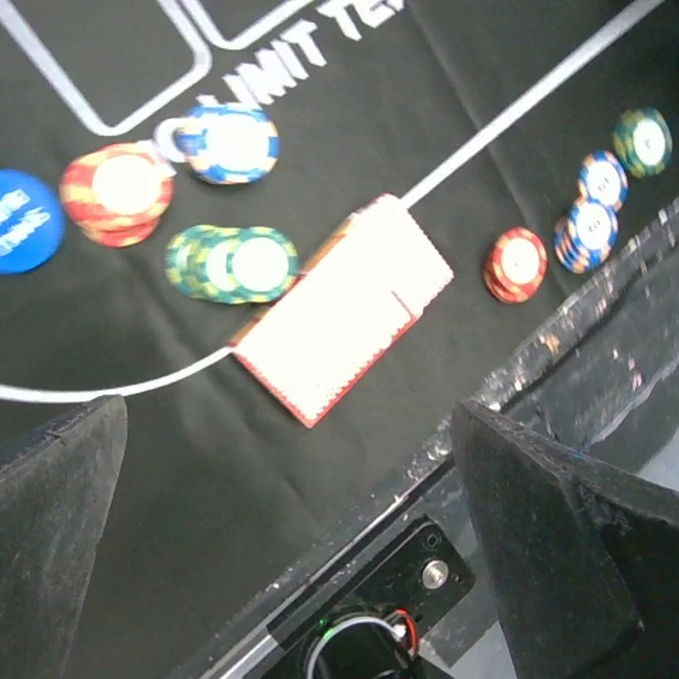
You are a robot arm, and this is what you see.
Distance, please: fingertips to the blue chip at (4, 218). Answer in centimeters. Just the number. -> 20
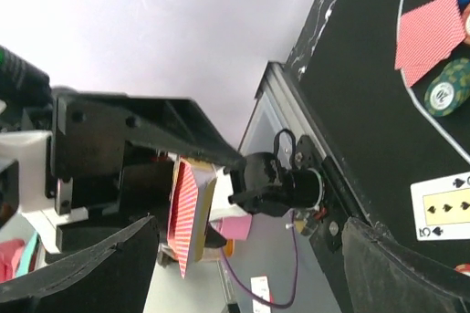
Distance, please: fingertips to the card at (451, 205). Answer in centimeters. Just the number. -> 29
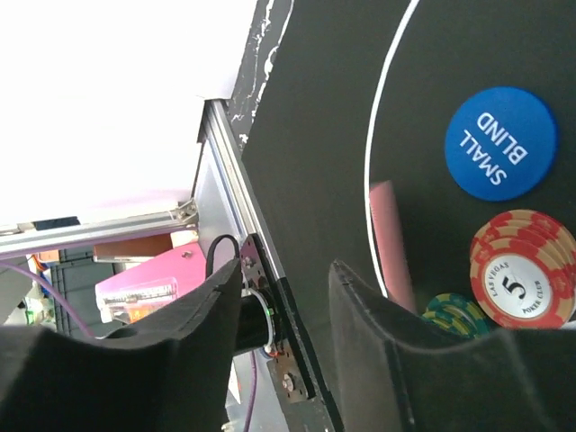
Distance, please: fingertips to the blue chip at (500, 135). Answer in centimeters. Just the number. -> 11
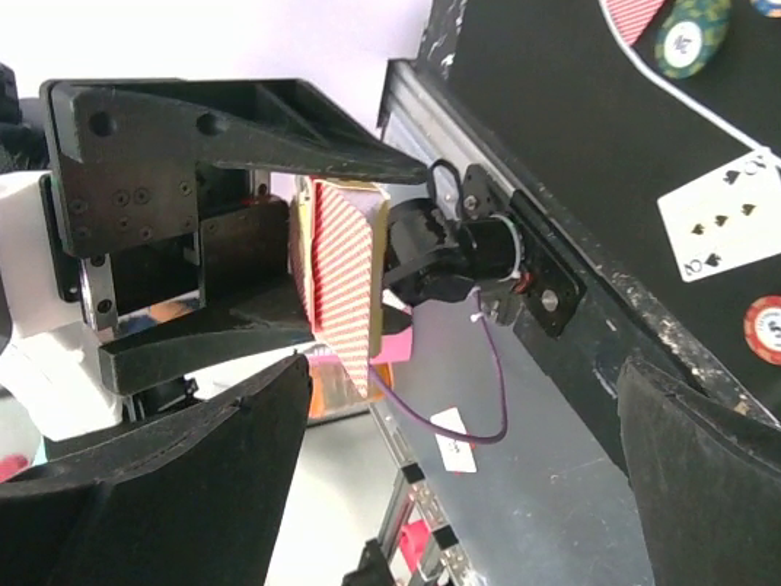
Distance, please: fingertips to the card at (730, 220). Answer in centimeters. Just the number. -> 28
